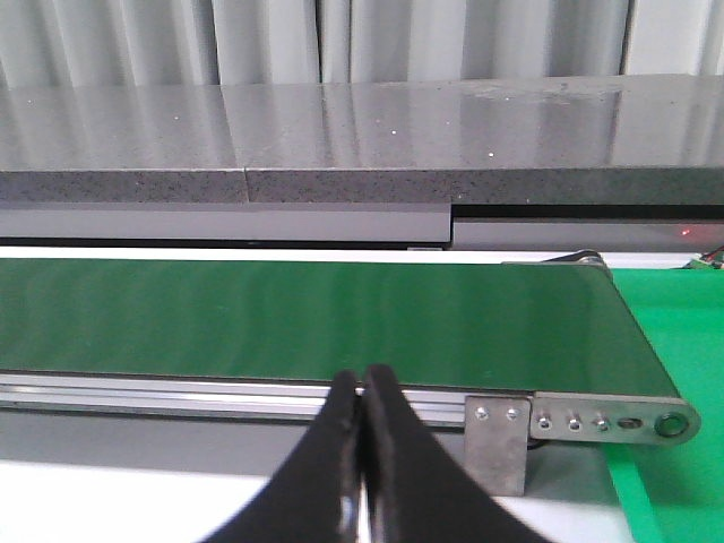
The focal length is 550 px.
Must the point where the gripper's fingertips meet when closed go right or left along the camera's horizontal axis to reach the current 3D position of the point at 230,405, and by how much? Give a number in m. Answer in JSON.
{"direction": "left", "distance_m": 0.080}

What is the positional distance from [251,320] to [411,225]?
272mm

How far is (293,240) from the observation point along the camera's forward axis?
0.624 metres

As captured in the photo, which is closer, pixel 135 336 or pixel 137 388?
pixel 137 388

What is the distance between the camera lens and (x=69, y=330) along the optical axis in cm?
36.9

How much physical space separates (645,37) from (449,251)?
66.4 cm

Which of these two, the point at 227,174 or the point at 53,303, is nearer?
the point at 53,303

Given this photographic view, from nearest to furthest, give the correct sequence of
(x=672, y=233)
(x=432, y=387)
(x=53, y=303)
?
(x=432, y=387) → (x=53, y=303) → (x=672, y=233)

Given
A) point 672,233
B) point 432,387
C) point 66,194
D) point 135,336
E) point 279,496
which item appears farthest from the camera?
point 66,194

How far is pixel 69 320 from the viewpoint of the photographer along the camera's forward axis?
381 mm

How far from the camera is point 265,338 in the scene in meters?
0.348

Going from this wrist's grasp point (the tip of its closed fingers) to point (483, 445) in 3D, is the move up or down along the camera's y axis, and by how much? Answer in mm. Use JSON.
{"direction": "down", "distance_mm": 68}

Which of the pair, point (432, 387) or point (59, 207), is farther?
point (59, 207)

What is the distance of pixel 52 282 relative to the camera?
1.422 ft

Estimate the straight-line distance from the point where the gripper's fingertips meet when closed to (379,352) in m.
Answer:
0.211

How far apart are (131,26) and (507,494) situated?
104.4 centimetres

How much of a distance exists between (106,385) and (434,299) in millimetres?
211

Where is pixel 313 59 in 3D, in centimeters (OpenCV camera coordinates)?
(-9.8, -37.5, 103.9)

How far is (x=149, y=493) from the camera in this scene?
33.3 centimetres

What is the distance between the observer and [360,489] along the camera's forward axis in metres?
0.085

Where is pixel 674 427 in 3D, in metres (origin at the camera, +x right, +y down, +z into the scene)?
(0.154, 0.083, 0.279)

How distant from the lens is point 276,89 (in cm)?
101.3

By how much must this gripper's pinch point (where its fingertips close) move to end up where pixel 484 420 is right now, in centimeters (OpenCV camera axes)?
(6.2, 5.3, 17.6)

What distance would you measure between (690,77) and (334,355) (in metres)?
0.927

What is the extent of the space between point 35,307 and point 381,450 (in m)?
0.396

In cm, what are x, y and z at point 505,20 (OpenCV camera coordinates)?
(24.8, -42.7, 99.7)

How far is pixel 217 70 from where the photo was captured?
1.081 m
